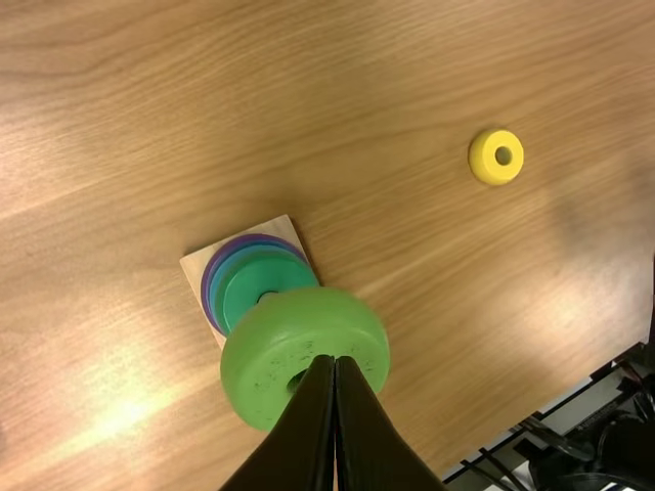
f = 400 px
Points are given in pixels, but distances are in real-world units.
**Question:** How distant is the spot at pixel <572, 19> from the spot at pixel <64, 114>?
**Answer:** ~18.0 in

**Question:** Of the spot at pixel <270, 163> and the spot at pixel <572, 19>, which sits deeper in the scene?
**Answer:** The spot at pixel <572, 19>

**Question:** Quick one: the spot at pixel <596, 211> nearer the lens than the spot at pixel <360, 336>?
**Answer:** No

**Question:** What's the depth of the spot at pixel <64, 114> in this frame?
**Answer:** ~10.7 in

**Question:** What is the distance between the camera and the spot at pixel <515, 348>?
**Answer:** ~15.0 in

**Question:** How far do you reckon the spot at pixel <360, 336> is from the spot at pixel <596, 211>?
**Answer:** ~15.6 in

